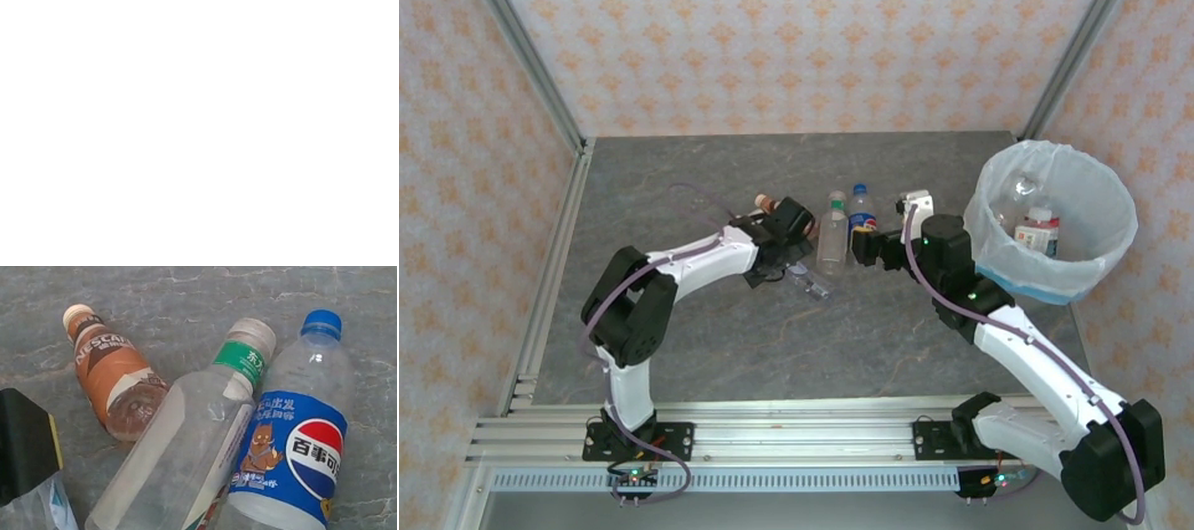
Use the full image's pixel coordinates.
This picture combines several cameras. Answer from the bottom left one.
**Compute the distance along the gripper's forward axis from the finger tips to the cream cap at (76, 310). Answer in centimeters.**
33.9 centimeters.

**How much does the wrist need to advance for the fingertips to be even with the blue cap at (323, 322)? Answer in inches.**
10.1 inches.

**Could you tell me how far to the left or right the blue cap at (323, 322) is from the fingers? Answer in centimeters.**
Right 11.3 centimeters.

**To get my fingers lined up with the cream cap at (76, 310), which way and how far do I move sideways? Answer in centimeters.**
Left 10.0 centimeters.

